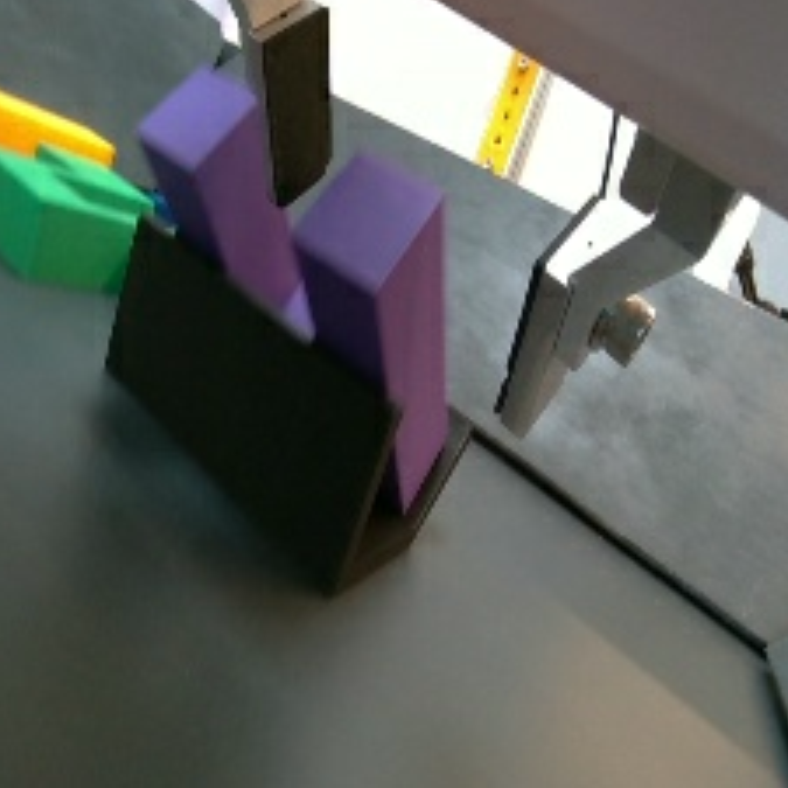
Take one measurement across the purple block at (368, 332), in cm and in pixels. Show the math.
Real span ≈ 4.0 cm
Edges: (318, 333), (444, 331)
Span in the image = √((444 − 318)² + (333 − 331)²) = 126 px
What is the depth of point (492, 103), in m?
0.60
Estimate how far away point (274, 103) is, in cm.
14.1
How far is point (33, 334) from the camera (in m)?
0.21
